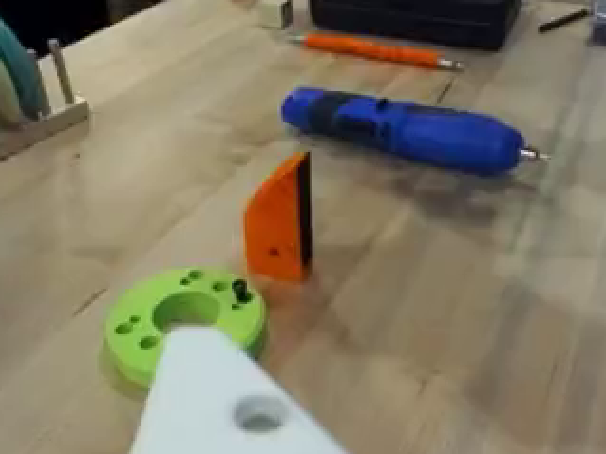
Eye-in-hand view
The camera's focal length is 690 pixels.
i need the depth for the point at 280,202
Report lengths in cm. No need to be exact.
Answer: 42 centimetres
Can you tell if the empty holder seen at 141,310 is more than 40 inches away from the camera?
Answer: no
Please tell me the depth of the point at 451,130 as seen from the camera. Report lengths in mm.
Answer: 534 millimetres
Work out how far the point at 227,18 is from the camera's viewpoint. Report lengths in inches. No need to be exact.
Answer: 35 inches
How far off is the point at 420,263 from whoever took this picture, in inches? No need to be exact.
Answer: 18 inches
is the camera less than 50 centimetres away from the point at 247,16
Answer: no
